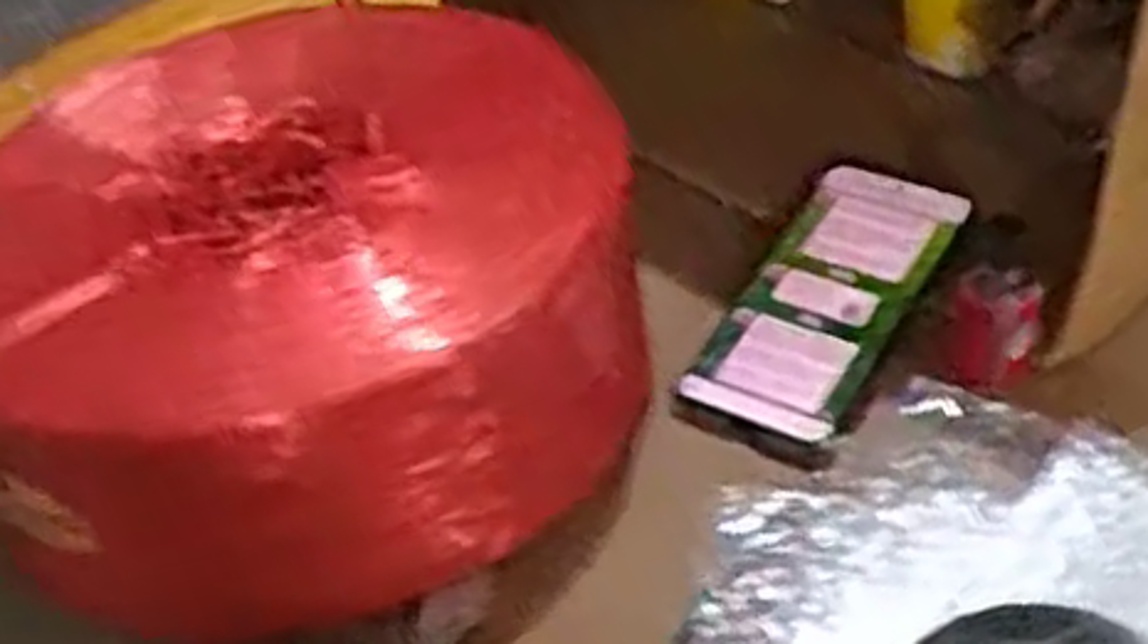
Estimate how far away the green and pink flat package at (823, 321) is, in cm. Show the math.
Edge pixels: (901, 178), (745, 423)
Actual span ≈ 13.1 cm
Span in the image = √((901 - 745)² + (423 - 178)²) = 290 px
Focal length ≈ 1610 px
Distance from the camera = focal length · actual span / span in the image = 1610 · 13.1 / 290 = 72.7 cm
